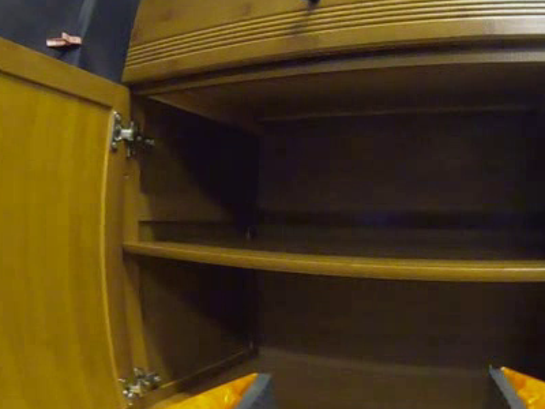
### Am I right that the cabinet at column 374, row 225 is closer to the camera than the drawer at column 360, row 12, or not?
Nope.

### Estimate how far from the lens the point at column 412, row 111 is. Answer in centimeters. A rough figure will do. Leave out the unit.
63

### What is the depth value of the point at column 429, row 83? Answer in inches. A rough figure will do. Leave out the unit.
18

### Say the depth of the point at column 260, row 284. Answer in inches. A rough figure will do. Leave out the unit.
33

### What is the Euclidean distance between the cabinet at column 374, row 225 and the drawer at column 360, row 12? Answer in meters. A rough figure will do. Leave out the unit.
0.42

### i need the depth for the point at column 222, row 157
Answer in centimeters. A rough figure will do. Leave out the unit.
72

